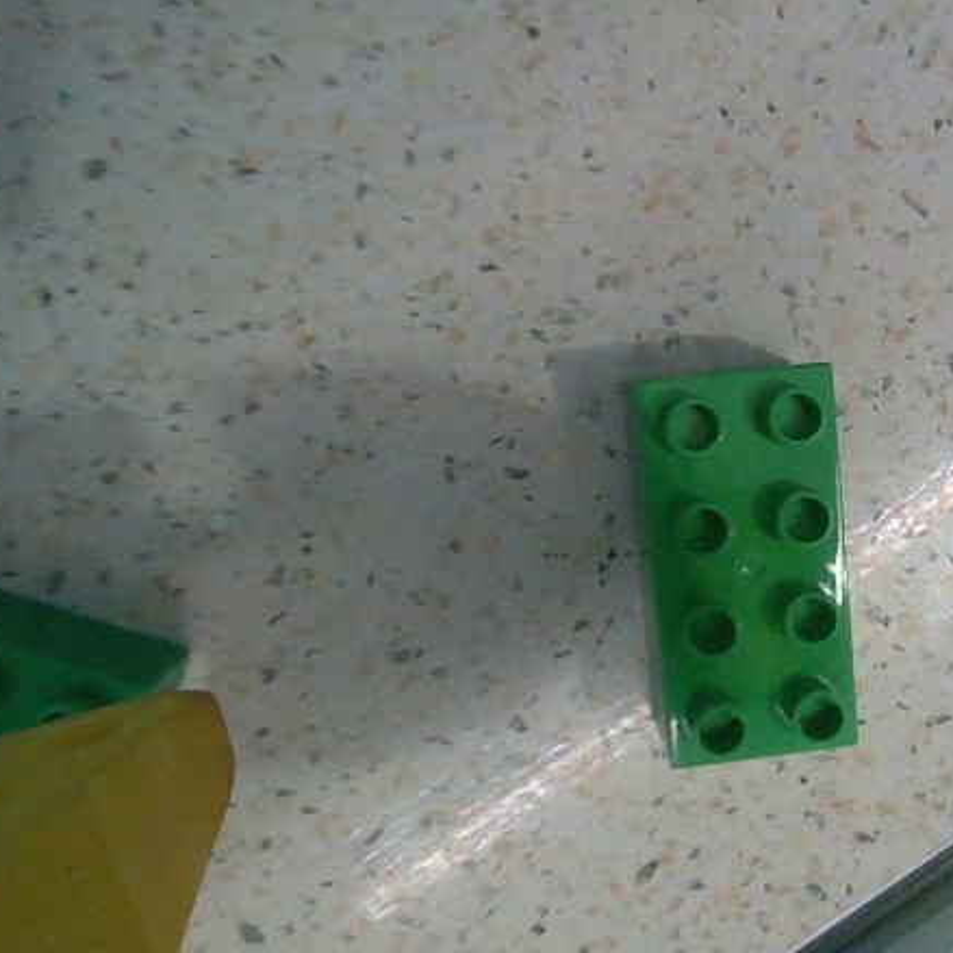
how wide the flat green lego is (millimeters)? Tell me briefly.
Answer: Width-wise, the flat green lego comes in at 31 millimetres.
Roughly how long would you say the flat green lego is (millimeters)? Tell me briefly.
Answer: The length of the flat green lego is about 63 millimetres.
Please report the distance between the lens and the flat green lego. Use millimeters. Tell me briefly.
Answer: In camera coordinates, the flat green lego has a depth of 133 millimetres.
